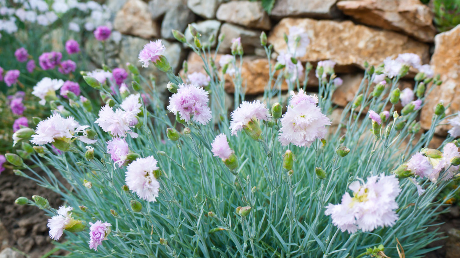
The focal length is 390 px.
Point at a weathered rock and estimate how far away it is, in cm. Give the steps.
Location: (347, 43)
Opposite edges: (270, 34), (426, 51)
Size in the image = √((426 − 270)² + (51 − 34)²) = 157 px
Physical size ≈ 32.2 cm
Distance = focal length × physical size ÷ size in the image = 390 × 32.2 ÷ 157 = 80.0 cm
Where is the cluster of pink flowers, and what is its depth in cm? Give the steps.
Location: (366, 205)
Opposite edges: (332, 222), (398, 187)
Size in the image = √((398 − 332)² + (222 − 187)²) = 75 px
Physical size ≈ 5.4 cm
Distance = focal length × physical size ÷ size in the image = 390 × 5.4 ÷ 75 = 28.1 cm
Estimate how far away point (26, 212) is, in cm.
75.0
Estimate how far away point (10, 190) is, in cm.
77.9
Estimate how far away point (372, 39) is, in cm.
77.2
